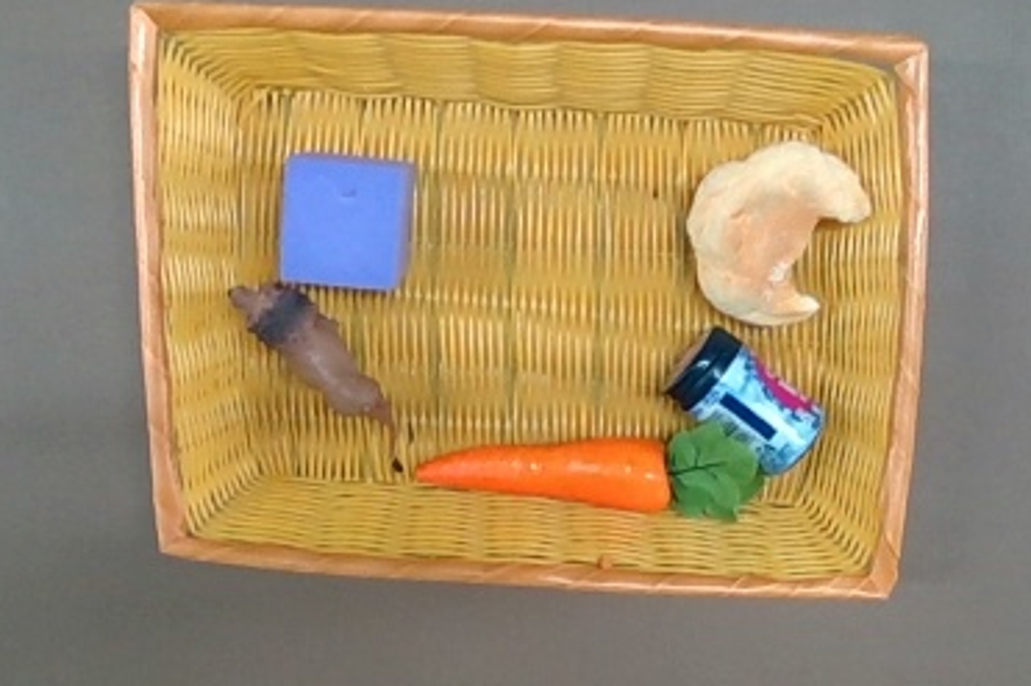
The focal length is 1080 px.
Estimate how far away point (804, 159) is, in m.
0.545
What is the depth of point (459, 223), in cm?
59.6
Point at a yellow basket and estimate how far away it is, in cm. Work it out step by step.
Position in the image: (546, 309)
Opposite edges: (143, 286), (920, 317)
Span in the image = √((920 − 143)² + (317 − 286)²) = 778 px
Real span ≈ 39.4 cm
Distance from the camera = focal length × real span / span in the image = 1080 × 39.4 / 778 = 54.7 cm
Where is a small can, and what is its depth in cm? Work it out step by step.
Position in the image: (721, 384)
Opposite edges: (687, 353), (805, 451)
Span in the image = √((805 − 687)² + (451 − 353)²) = 153 px
Real span ≈ 8.1 cm
Distance from the camera = focal length × real span / span in the image = 1080 × 8.1 / 153 = 57.2 cm
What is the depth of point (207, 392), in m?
0.581
